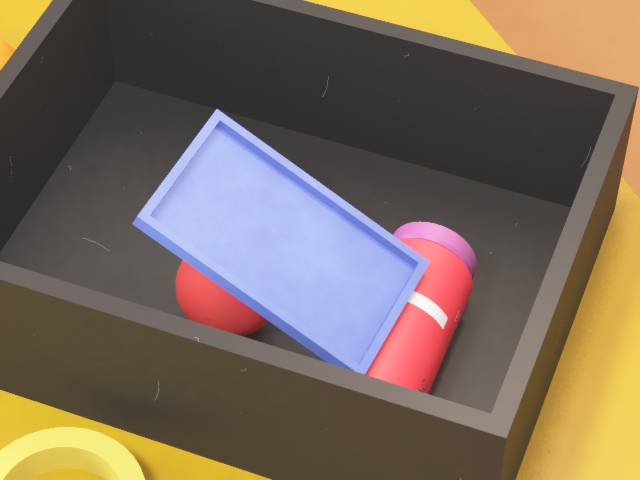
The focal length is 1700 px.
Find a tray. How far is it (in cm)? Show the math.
Position in the image: (283, 244)
Endpoints: (174, 166), (393, 323)
Apparent size = √((393 − 174)² + (323 − 166)²) = 269 px
Real size ≈ 16.5 cm
Depth = focal length × real size ÷ apparent size = 1700 × 16.5 ÷ 269 = 104.3 cm
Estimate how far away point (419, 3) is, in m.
1.358
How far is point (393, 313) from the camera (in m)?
1.047
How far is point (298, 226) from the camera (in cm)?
105.7
